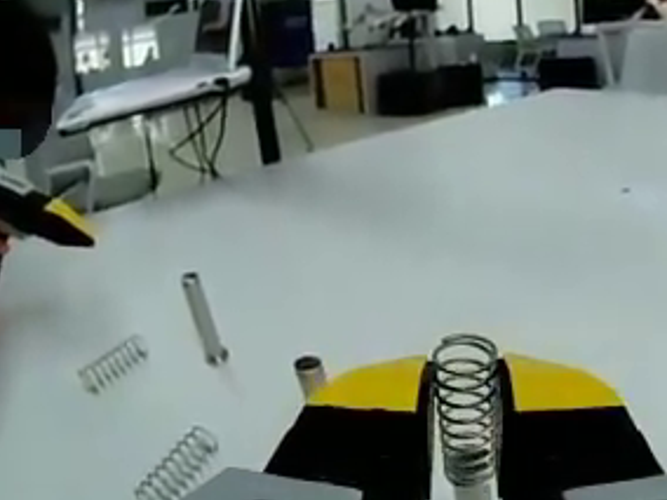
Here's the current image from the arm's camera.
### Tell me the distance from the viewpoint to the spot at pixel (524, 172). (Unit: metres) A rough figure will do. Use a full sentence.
The distance from the camera to the spot at pixel (524, 172) is 0.57 metres.

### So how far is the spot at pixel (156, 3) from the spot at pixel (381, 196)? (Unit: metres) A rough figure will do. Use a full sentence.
Taking depth into account, the spot at pixel (156, 3) and the spot at pixel (381, 196) are 5.52 metres apart.

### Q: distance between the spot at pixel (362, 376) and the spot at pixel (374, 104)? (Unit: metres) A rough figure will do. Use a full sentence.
The spot at pixel (362, 376) and the spot at pixel (374, 104) sit about 5.05 metres from each other.

